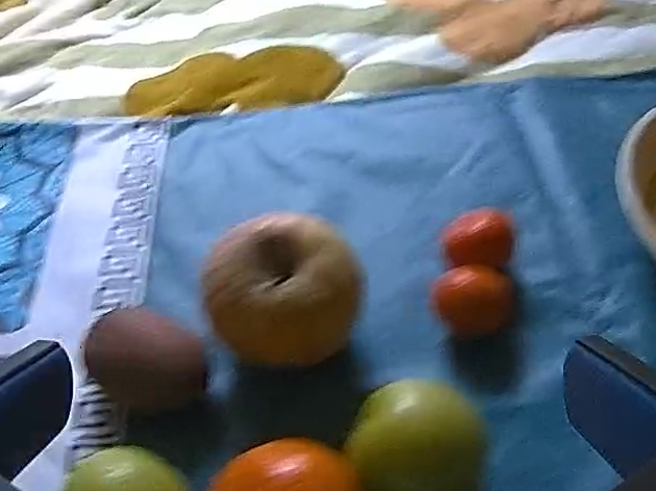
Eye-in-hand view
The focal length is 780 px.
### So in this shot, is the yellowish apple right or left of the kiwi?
right

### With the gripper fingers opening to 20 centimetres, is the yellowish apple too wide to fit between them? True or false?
false

